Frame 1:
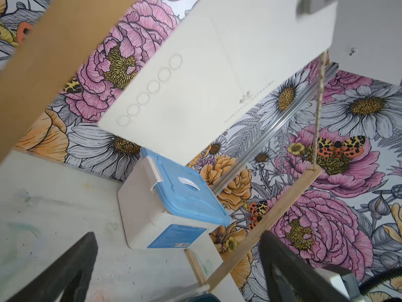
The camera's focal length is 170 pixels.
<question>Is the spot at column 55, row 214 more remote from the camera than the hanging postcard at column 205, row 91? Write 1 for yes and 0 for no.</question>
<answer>1</answer>
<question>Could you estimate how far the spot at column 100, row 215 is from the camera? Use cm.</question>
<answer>41.8 centimeters</answer>
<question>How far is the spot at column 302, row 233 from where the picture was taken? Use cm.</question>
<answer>73.0 centimeters</answer>
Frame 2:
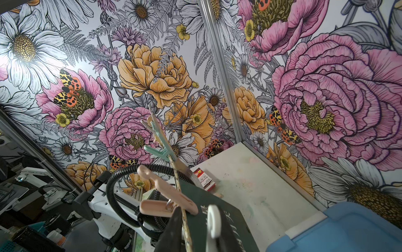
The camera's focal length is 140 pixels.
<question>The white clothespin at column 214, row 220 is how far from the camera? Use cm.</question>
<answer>7.9 centimeters</answer>
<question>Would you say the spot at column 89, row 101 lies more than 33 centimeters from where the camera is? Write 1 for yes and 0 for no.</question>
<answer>1</answer>
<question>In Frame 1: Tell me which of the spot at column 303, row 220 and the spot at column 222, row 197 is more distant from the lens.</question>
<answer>The spot at column 222, row 197</answer>
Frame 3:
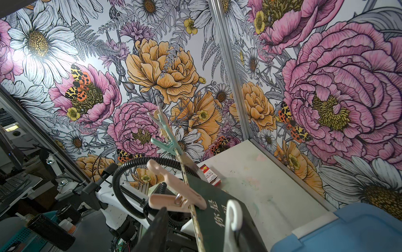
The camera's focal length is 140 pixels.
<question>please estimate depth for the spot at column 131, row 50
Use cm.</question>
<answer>64.8 centimeters</answer>
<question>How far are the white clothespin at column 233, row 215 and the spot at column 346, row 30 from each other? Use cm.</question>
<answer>39.8 centimeters</answer>
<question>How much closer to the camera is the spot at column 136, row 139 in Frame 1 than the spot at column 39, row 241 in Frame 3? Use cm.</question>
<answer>71.9 centimeters</answer>
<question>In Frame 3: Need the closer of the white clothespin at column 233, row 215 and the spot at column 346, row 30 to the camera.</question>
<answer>The white clothespin at column 233, row 215</answer>
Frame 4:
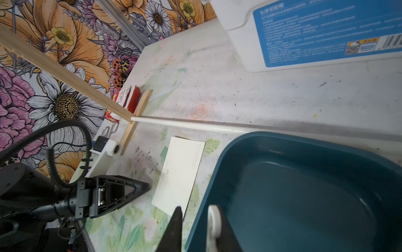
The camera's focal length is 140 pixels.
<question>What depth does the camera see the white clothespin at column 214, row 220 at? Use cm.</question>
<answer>8.0 centimeters</answer>
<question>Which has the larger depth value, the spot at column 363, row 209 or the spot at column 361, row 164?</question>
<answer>The spot at column 363, row 209</answer>
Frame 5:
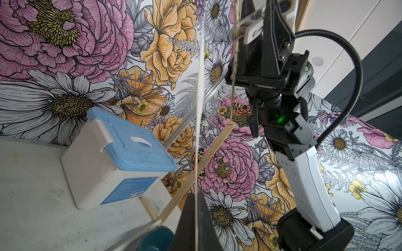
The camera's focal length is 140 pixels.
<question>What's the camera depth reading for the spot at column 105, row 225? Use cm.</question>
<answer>38.6 centimeters</answer>
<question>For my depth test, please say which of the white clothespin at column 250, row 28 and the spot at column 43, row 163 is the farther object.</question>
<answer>The spot at column 43, row 163</answer>
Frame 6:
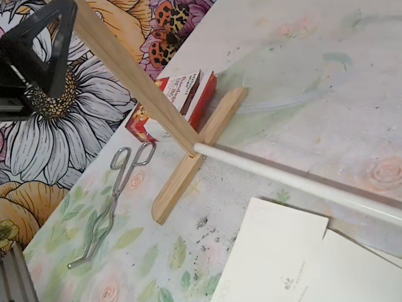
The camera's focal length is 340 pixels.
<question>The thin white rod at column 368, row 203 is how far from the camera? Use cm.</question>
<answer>29.2 centimeters</answer>
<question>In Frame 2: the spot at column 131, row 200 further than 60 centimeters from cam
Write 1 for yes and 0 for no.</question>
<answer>0</answer>
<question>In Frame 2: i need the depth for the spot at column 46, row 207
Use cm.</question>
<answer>111.7 centimeters</answer>
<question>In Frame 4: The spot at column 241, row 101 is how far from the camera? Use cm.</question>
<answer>28.2 centimeters</answer>
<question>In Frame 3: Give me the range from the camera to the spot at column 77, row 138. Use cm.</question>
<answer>74.1 centimeters</answer>
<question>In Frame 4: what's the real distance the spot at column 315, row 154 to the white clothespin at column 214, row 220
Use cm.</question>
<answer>13.4 centimeters</answer>
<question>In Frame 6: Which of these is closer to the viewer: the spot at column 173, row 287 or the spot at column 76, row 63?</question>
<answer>The spot at column 173, row 287</answer>
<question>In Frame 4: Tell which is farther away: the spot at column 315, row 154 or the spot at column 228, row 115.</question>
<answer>The spot at column 228, row 115</answer>
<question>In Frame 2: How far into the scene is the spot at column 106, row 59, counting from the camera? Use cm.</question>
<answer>63.3 centimeters</answer>
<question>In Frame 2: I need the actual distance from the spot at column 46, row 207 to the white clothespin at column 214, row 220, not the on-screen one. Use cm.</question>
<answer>168.0 centimeters</answer>
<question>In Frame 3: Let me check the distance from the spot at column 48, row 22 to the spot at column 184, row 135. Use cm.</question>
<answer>73.0 centimeters</answer>
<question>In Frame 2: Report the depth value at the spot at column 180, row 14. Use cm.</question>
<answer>64.4 centimeters</answer>
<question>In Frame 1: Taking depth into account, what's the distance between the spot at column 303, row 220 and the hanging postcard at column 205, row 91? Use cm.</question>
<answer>80.5 centimeters</answer>
